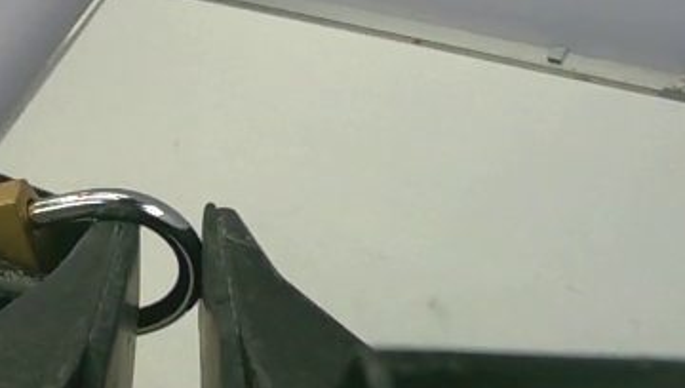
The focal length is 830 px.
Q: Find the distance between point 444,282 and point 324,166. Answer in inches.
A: 6.1 in.
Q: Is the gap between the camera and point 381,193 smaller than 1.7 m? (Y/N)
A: Y.
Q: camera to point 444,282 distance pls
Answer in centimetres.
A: 70.3 cm.
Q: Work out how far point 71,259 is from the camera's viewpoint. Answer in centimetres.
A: 10.8 cm.
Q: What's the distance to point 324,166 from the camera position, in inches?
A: 30.6 in.
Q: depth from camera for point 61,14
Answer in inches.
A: 36.8 in.
